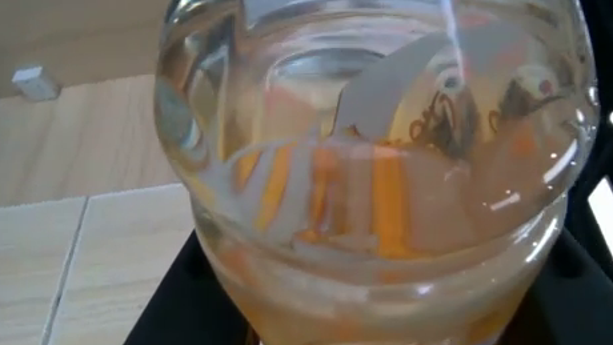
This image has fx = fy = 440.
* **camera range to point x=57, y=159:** 125 centimeters
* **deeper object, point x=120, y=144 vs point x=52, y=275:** Point x=120, y=144
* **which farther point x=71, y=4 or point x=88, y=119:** Point x=88, y=119
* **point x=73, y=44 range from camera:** 123 centimeters
